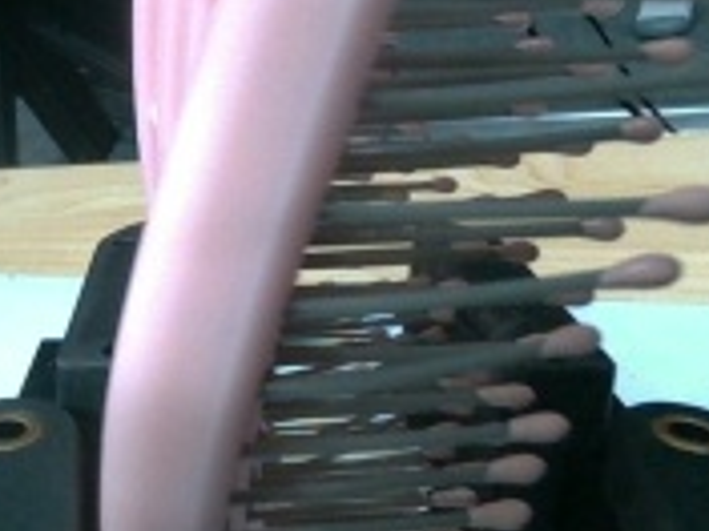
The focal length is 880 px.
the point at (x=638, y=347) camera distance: 28.5 centimetres
